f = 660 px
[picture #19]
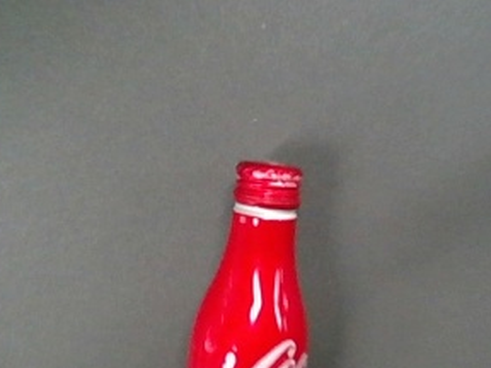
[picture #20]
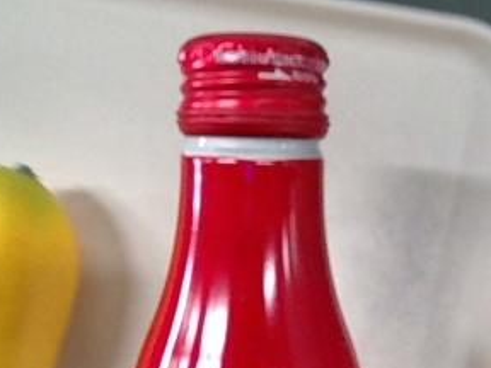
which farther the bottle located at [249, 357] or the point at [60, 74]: The point at [60, 74]
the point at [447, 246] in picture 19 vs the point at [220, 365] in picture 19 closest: The point at [220, 365] in picture 19
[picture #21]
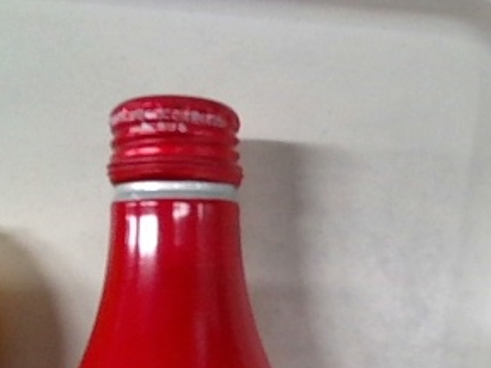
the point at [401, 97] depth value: 17.1 cm
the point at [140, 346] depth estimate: 12.4 cm
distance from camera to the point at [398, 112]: 17.0 cm
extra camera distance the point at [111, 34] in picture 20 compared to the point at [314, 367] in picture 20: 12.4 cm
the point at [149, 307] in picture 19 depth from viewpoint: 30.5 cm
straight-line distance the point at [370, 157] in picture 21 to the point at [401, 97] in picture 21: 1.7 cm
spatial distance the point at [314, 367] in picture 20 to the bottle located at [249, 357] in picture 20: 1.1 cm
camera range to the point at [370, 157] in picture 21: 17.0 cm
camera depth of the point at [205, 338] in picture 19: 25.8 cm
